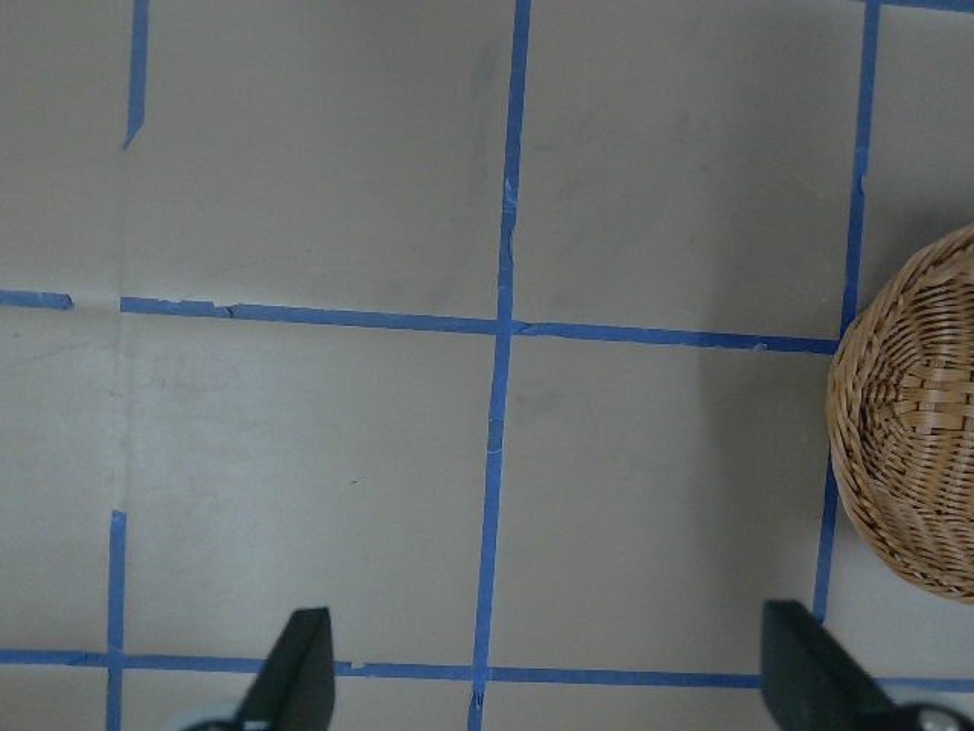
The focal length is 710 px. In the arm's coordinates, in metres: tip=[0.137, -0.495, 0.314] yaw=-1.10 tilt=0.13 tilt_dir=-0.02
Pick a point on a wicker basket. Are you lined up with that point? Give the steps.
Wicker basket: pixel (901, 376)
Going straight down, the gripper lands at: (482, 451)
Gap right in the picture ≈ 0.283 m
Gap up in the picture ≈ 0.045 m
Picture right, in the arm's axes = (cos(yaw), sin(yaw)) = (cos(-1.10), sin(-1.10)) = (0.454, -0.891)
Picture up, in the arm's axes = (-sin(yaw), cos(yaw)) = (0.891, 0.454)
Move = gap right · picture right + gap up · picture up = 0.283 · (0.454, -0.891) + 0.045 · (0.891, 0.454) = (0.169, -0.232) m
New position = tip + move = (0.137, -0.495) + (0.169, -0.232) = (0.306, -0.727) m
Length of the move = √(0.169² + (-0.232)²) = 0.287 m
Lined up (within 0.02 m)? 0.287 ≥ 0.02, so no
